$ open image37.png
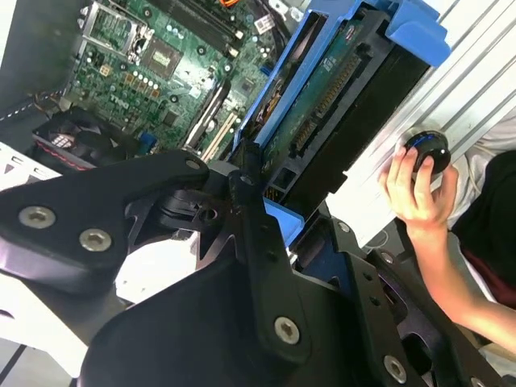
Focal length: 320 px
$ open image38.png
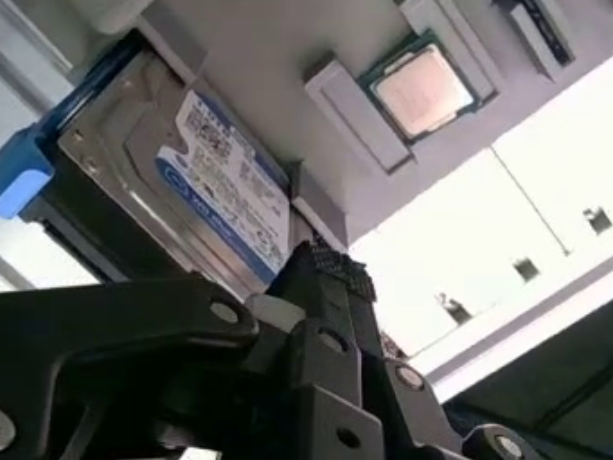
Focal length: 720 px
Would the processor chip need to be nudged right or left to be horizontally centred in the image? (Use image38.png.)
left
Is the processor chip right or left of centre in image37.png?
left
